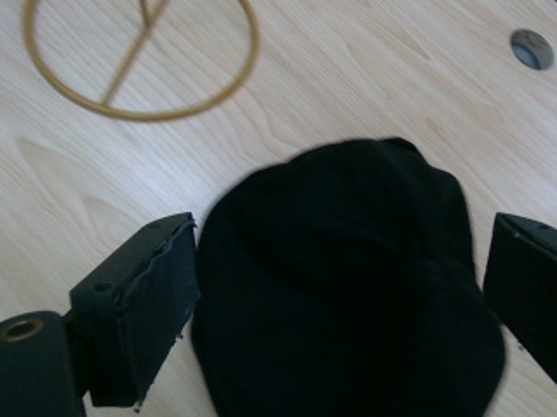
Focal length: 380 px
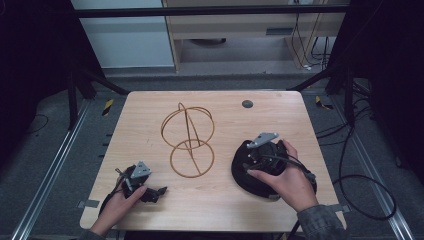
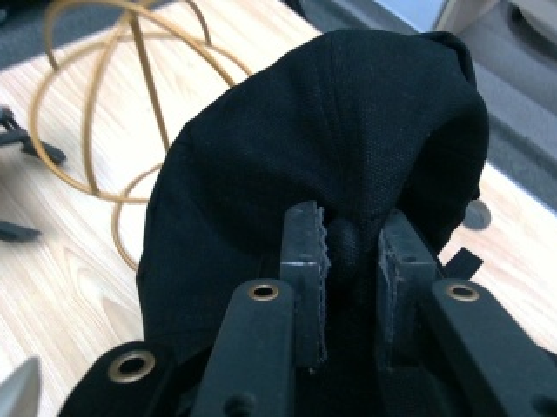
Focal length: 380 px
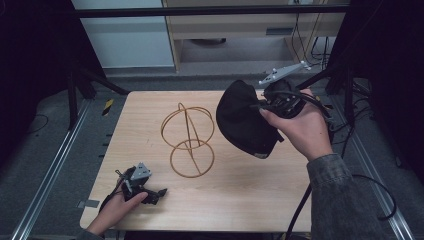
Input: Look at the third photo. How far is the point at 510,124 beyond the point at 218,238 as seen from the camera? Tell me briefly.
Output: About 1205 millimeters.
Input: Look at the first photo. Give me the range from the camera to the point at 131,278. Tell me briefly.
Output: 70 millimeters or so.
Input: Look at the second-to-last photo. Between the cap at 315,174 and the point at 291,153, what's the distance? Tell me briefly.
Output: Estimated: 9 millimeters.
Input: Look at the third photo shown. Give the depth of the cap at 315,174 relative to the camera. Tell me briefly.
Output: 96 millimeters, roughly.
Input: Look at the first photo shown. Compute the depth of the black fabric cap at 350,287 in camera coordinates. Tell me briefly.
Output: It's 167 millimeters away.
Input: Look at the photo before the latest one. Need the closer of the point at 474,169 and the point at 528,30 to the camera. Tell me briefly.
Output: The point at 474,169 is in front.
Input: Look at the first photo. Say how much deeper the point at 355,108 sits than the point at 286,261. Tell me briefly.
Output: By about 109 millimeters.
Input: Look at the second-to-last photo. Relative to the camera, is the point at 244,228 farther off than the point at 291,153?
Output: Yes.
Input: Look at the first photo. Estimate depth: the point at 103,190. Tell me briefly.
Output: It's roughly 242 millimeters from the lens.
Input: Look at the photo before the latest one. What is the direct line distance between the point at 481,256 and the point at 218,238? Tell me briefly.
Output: I get 400 millimeters.
